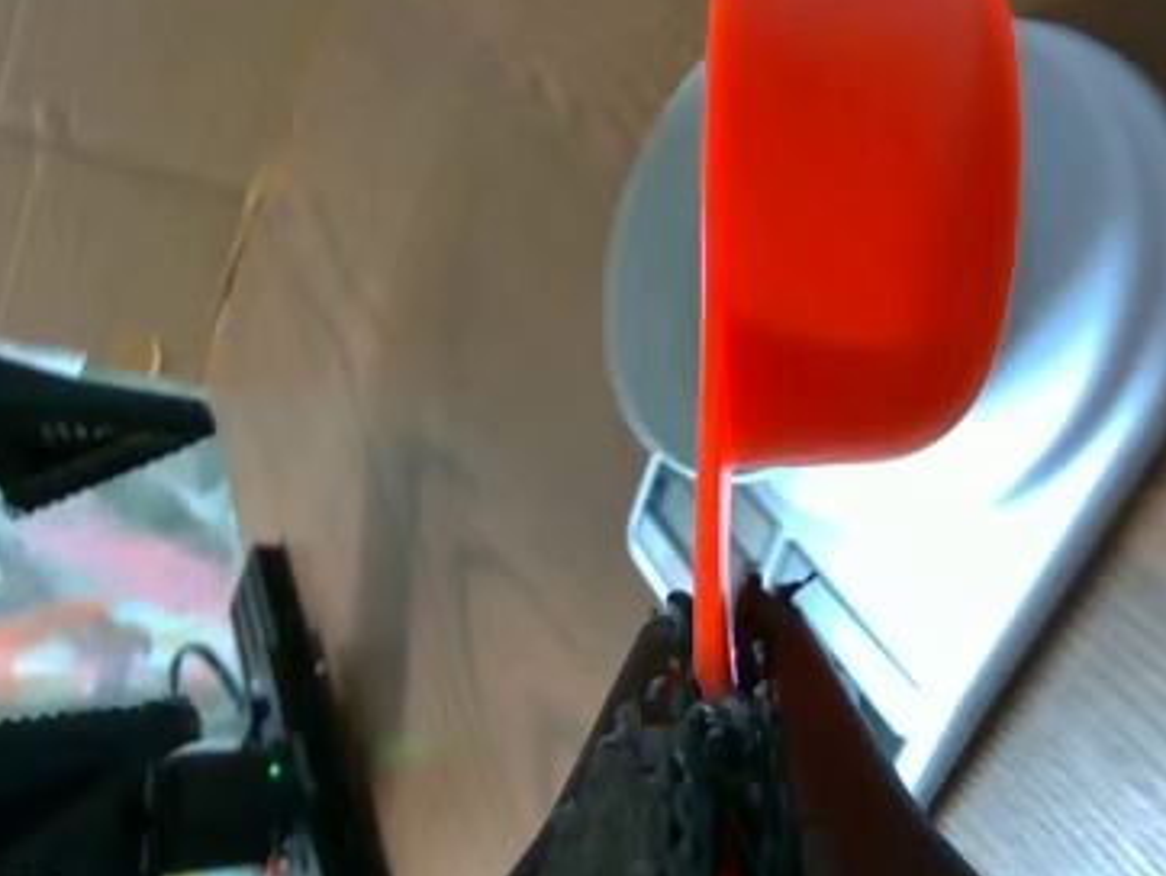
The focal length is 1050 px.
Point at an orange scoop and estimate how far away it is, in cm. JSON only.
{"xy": [858, 204], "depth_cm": 9.5}
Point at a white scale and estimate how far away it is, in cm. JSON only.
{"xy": [938, 539], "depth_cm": 26.8}
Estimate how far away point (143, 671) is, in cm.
113.2
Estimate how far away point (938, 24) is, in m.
0.10
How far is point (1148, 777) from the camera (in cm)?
23.9
